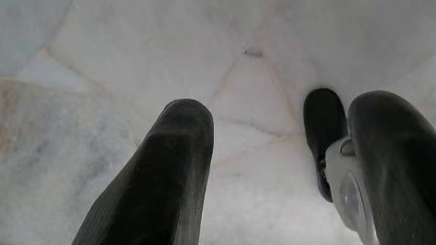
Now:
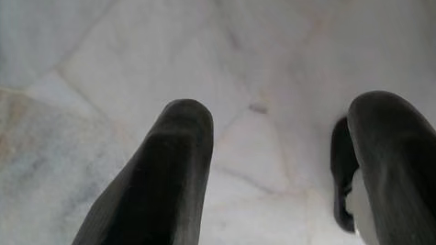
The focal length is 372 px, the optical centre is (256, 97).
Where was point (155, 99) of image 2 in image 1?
[149, 62]
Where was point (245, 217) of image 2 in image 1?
[258, 164]
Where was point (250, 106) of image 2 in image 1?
[245, 52]
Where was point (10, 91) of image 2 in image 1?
[0, 79]
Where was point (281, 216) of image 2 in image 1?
[293, 156]
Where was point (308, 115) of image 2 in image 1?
[305, 50]
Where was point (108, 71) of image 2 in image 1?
[97, 42]
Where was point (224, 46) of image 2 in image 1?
out of view
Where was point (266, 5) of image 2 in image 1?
out of view
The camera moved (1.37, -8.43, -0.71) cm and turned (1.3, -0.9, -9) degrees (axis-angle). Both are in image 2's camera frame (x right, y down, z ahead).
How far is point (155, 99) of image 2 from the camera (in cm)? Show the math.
In image 1: (149, 62)
Lens distortion: small
Without the rotation = (149, 62) rotated by (-1.3, 0.9, 9) degrees = (162, 55)
Disparity in y = 55 - 99 = -44 px
Pixels from centre = 55 - 97 = -42 px
Depth = (focal length · move down - pixels from centre · move ahead) / disparity = (372 · (-8.43) - (-42) · (-0.71)) / (-44) = (-3135.96 - 29.82) / (-44) = -3165.78 / (-44) = 71.9 cm
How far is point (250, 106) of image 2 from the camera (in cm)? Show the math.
In image 1: (245, 52)
Lens distortion: small
Without the rotation = (245, 52) rotated by (-1.3, 0.9, 9) degrees = (257, 60)
Disparity in y = 60 - 106 = -46 px
Pixels from centre = 60 - 97 = -37 px
Depth = (focal length · move down - pixels from centre · move ahead) / disparity = (372 · (-8.43) - (-37) · (-0.71)) / (-46) = (-3135.96 - 26.27) / (-46) = -3162.23 / (-46) = 68.7 cm
